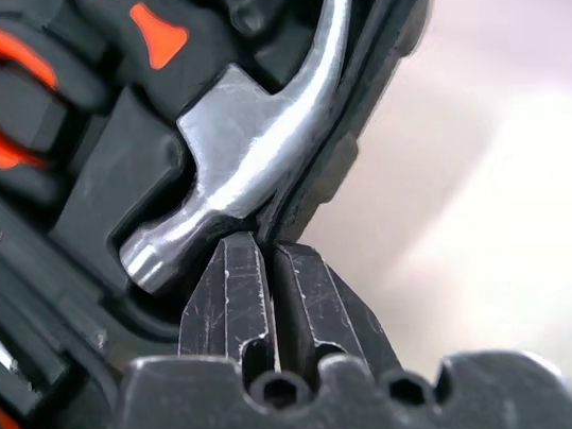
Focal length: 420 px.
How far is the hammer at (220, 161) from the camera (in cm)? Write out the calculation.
Actual span ≈ 8.2 cm
Edge pixels: (122, 265), (345, 31)
Span in the image = √((345 - 122)² + (265 - 31)²) = 323 px
Depth = focal length × actual span / span in the image = 420 × 8.2 / 323 = 10.7 cm
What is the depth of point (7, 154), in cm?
15.1
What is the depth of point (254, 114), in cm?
10.8
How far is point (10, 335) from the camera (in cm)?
14.2
